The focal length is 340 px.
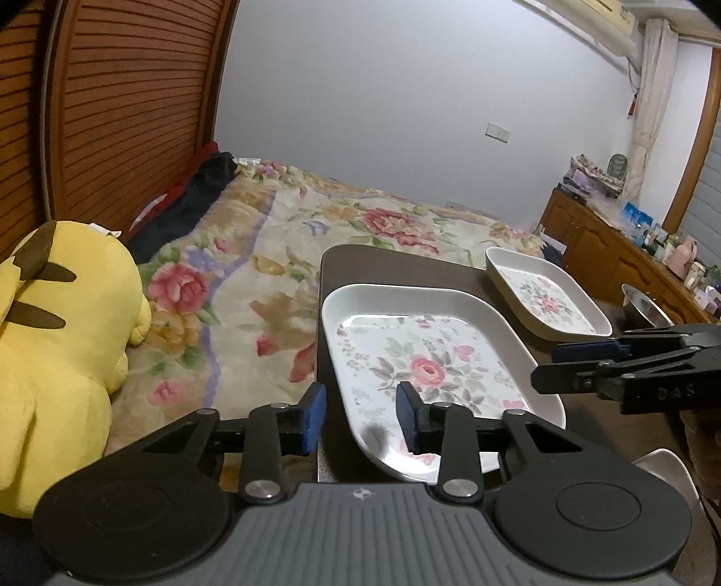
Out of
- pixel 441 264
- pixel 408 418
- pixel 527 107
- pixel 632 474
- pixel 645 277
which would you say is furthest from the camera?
pixel 527 107

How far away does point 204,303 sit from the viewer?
20.65 inches

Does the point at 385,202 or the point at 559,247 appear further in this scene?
the point at 559,247

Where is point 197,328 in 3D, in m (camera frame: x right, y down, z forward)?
(-0.270, 0.027, 0.488)

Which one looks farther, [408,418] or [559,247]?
[559,247]

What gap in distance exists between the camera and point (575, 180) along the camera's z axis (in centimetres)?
180.3

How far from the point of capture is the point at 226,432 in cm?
8.3

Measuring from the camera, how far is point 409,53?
4.789ft

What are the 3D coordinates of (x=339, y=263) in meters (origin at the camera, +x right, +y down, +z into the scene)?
(-0.023, -0.043, 0.294)

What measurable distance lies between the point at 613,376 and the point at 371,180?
6.509 ft

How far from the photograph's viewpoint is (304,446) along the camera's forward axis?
3.70 inches

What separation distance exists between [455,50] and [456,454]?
2126mm

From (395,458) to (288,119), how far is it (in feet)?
6.492

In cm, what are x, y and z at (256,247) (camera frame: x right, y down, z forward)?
(-25.0, -14.7, 72.5)

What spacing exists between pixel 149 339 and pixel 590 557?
533 millimetres

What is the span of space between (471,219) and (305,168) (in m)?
1.076

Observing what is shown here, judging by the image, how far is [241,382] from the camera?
17.99 inches

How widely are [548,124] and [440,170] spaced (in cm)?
84.3

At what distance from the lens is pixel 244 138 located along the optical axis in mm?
1705

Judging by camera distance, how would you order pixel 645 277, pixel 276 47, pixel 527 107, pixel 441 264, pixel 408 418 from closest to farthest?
pixel 408 418 → pixel 441 264 → pixel 645 277 → pixel 276 47 → pixel 527 107

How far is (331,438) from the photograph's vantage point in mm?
160

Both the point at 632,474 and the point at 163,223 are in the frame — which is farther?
the point at 163,223

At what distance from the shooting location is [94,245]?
0.307m
